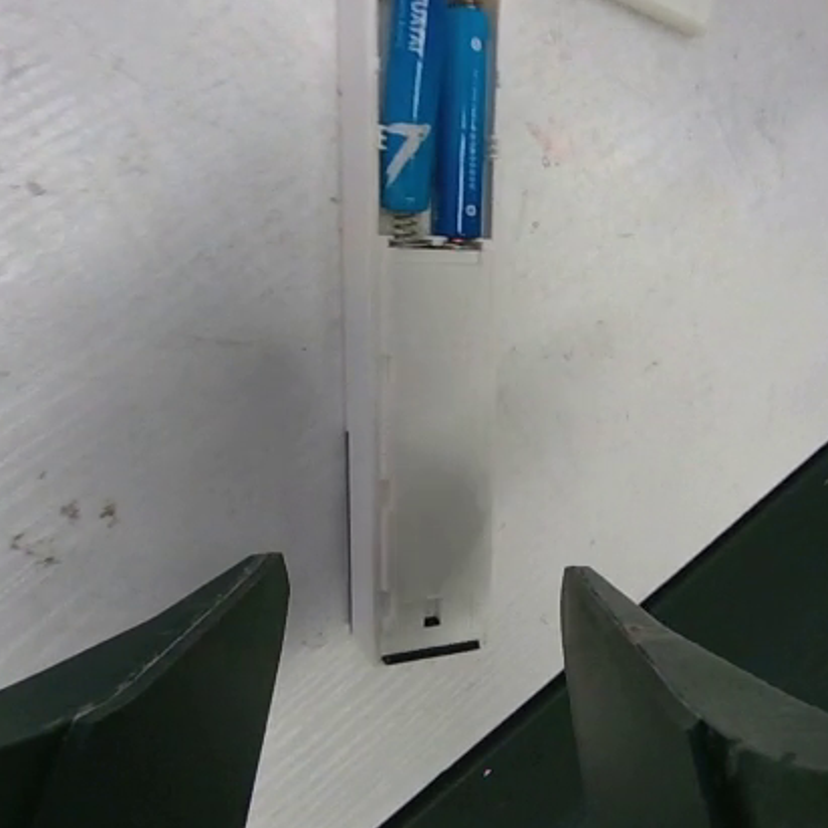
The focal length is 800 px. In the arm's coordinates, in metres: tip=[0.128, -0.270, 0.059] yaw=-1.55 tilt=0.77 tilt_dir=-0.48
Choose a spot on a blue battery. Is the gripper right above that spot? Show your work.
Blue battery: pixel (418, 41)
Going straight down, the gripper lands at: (373, 540)
Error right in the image ~ 0.008 m
Error up in the image ~ 0.099 m
Image right, in the arm's axes = (cos(yaw), sin(yaw)) = (cos(-1.55), sin(-1.55)) = (0.021, -1.000)
Image up, in the arm's axes = (-sin(yaw), cos(yaw)) = (1.000, 0.021)
Move = error right * image right + error up * image up = 0.008 * (0.021, -1.000) + 0.099 * (1.000, 0.021) = (0.099, -0.006) m
New position = tip + move = (0.128, -0.270) + (0.099, -0.006) = (0.227, -0.276) m
Length of the move = sqrt(0.099**2 + (-0.006)**2) = 0.099 m
Lined up (within 0.02 m)? 0.099 >= 0.02, so no
